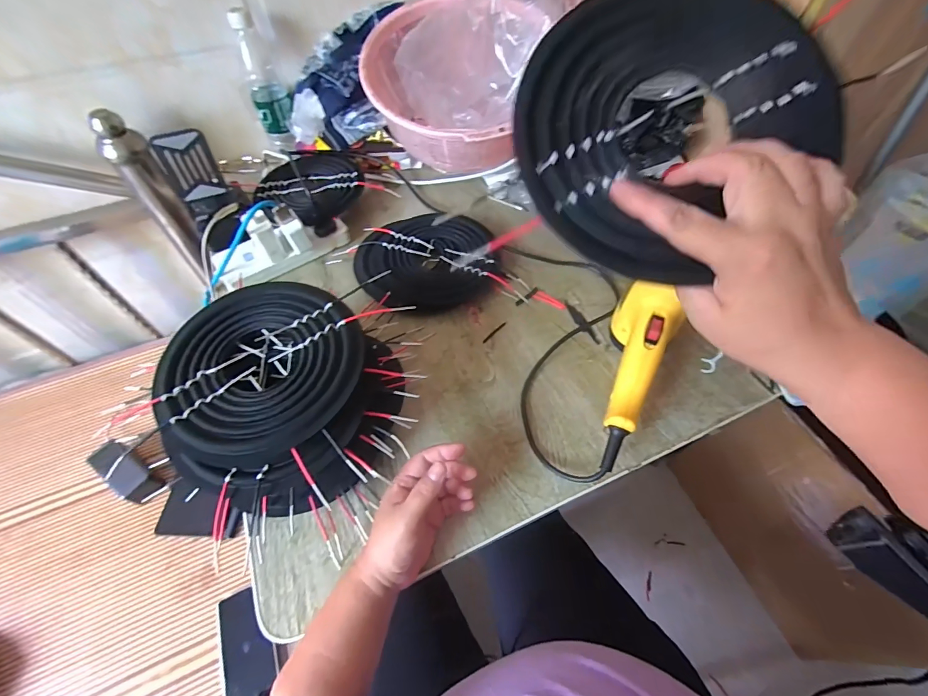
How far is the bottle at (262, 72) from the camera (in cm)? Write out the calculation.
Endpoints: (235, 6), (289, 150)
True span ≈ 26.1 cm
Span in pixels = √((289 - 235)² + (150 - 6)²) = 154 px
Focal length ≈ 390 px
Distance from the camera = focal length × true span / span in pixels = 390 × 26.1 / 154 = 66.1 cm
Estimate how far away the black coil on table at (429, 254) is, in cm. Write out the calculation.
Endpoints: (353, 264), (500, 264)
True span ≈ 22.0 cm
Span in pixels = 500 - 353 = 147 px
Distance from the camera = focal length × true span / span in pixels = 390 × 22.0 / 147 = 58.4 cm
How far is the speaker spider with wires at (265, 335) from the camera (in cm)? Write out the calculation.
Endpoints: (154, 375), (360, 375)
True span ≈ 18.8 cm
Span in pixels = 360 - 154 = 206 px
Distance from the camera = focal length × true span / span in pixels = 390 × 18.8 / 206 = 35.6 cm
